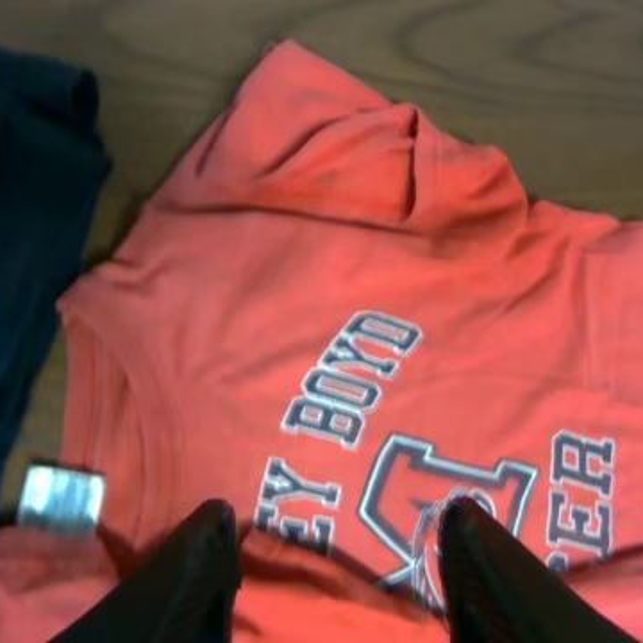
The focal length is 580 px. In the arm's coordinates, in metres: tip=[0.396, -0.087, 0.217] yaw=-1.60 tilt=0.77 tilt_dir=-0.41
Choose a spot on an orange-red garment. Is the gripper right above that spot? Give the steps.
Orange-red garment: at (374, 338)
Going straight down, the gripper lands at: (190, 485)
Offset right in the image: about 0.102 m
Offset up in the image: about 0.085 m
Image right, in the arm's axes = (cos(yaw), sin(yaw)) = (cos(-1.60), sin(-1.60)) = (-0.029, -1.000)
Image up, in the arm's axes = (-sin(yaw), cos(yaw)) = (1.000, -0.029)
Move = offset right * image right + offset up * image up = 0.102 * (-0.029, -1.000) + 0.085 * (1.000, -0.029) = (0.082, -0.104) m
New position = tip + move = (0.396, -0.087) + (0.082, -0.104) = (0.478, -0.191) m
Distance to move = sqrt(0.082^2 + (-0.104)^2) = 0.132 m
Lined up (within 0.02 m)? 0.132 >= 0.02, so no
